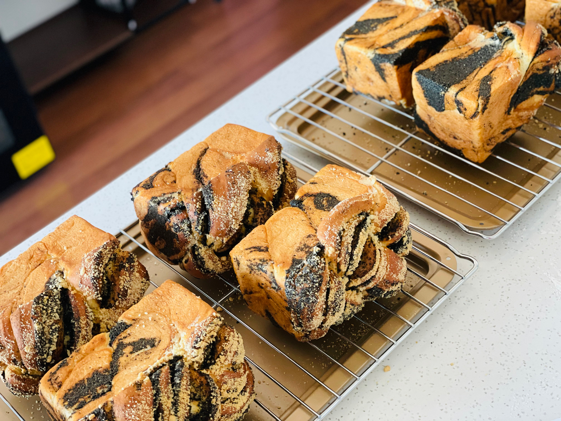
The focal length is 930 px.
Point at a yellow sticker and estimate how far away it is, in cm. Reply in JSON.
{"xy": [33, 157], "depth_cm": 155.8}
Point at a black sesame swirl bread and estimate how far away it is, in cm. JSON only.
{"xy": [324, 252], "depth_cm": 84.9}
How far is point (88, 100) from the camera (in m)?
1.74
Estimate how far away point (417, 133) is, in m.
1.03
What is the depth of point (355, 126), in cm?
104.3
